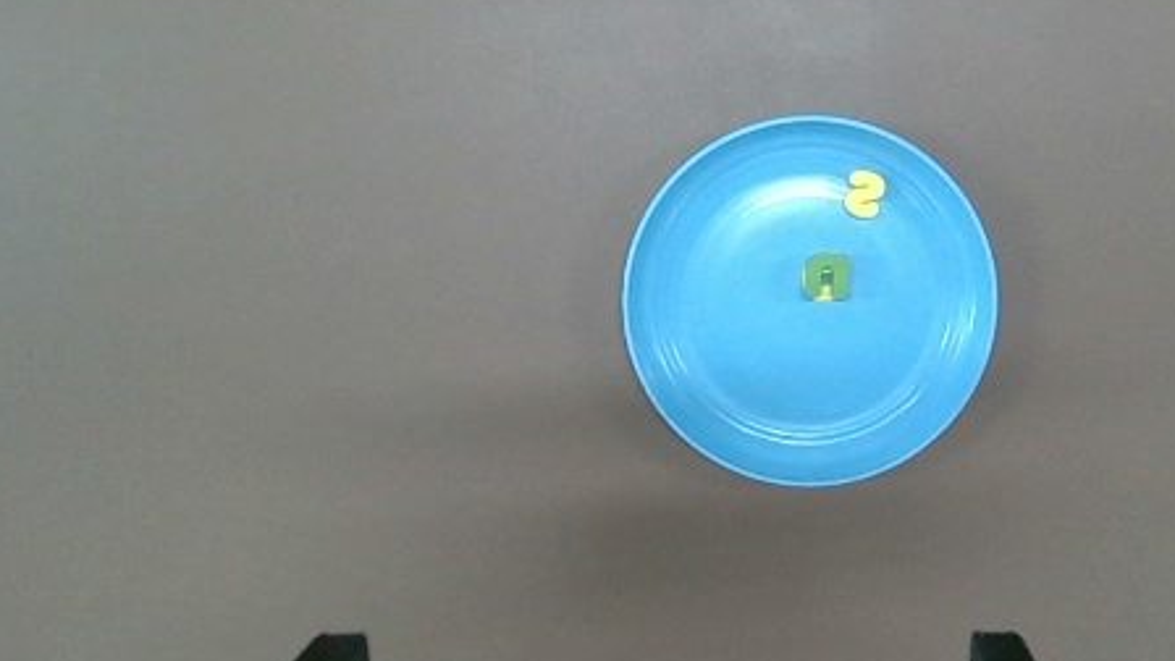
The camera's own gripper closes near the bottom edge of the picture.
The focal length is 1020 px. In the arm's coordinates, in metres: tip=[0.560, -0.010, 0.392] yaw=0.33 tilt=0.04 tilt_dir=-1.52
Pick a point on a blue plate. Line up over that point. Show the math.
Blue plate: pixel (809, 274)
Where the gripper would land: (726, 297)
Error right in the image ≈ 0.045 m
Error up in the image ≈ 0.012 m
Image right, in the arm's axes = (cos(yaw), sin(yaw)) = (cos(0.33), sin(0.33)) = (0.946, 0.324)
Image up, in the arm's axes = (-sin(yaw), cos(yaw)) = (-0.324, 0.946)
Move = error right * image right + error up * image up = 0.045 * (0.946, 0.324) + 0.012 * (-0.324, 0.946) = (0.039, 0.026) m
Target = tip + move = (0.560, -0.010) + (0.039, 0.026) = (0.599, 0.016) m
Length of the move = sqrt(0.039^2 + 0.026^2) = 0.047 m
Already lined up (within 0.02 m)? 0.047 >= 0.02, so no
